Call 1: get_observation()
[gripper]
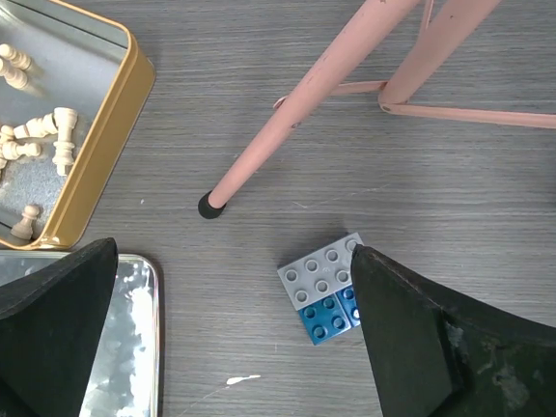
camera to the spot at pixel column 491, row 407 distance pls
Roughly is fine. about 7cm
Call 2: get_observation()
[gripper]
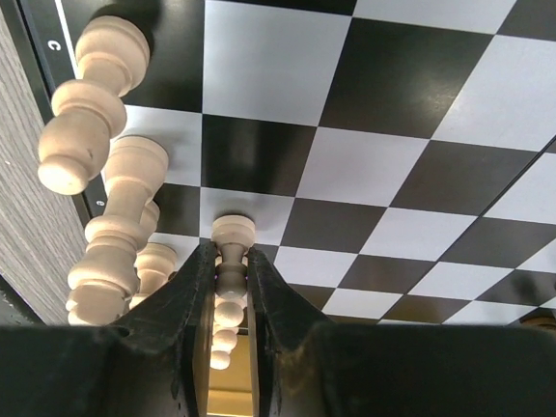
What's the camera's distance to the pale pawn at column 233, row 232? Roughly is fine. about 15cm
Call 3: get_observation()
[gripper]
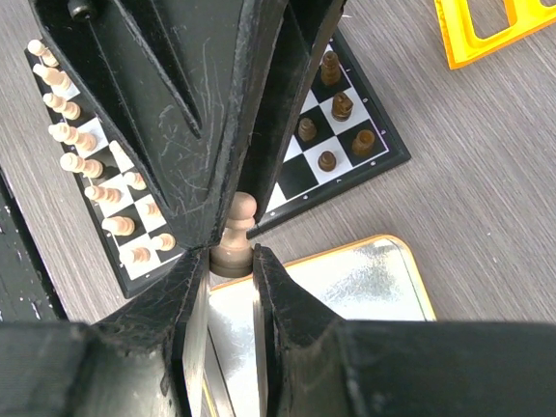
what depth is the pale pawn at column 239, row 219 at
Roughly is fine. about 14cm
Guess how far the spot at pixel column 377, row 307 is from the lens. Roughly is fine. about 37cm
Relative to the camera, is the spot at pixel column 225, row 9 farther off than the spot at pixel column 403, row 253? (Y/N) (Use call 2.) N
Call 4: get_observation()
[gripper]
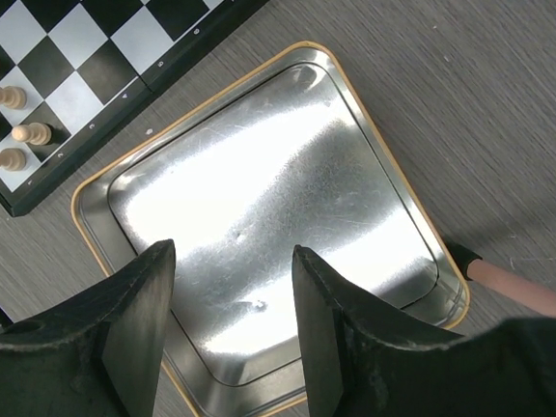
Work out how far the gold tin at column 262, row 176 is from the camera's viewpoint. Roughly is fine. about 29cm
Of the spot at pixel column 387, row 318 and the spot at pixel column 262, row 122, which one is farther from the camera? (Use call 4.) the spot at pixel column 262, row 122
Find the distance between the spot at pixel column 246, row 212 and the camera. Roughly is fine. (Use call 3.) about 13cm
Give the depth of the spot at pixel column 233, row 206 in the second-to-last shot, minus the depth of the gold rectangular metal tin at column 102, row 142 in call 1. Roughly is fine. -18cm
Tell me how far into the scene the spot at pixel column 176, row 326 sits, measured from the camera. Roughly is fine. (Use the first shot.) about 33cm
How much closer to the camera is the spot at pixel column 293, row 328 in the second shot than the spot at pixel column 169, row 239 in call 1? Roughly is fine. 26cm
